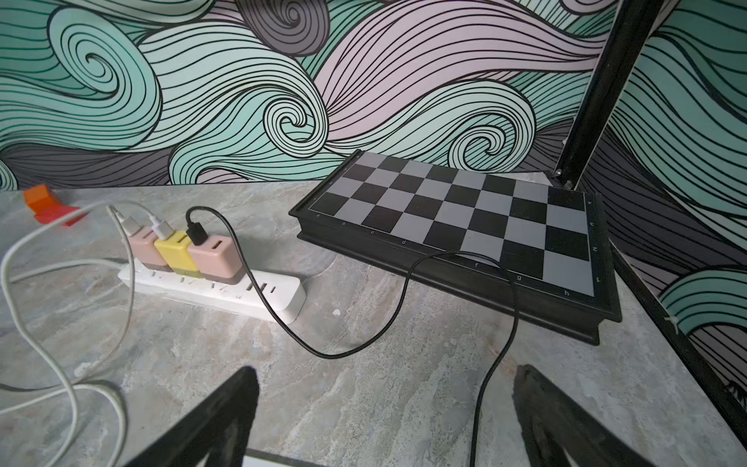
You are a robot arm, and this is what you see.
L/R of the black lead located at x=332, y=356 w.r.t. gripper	left
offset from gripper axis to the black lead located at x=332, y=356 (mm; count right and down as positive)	[-47, 121]
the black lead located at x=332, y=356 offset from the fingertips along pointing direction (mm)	109
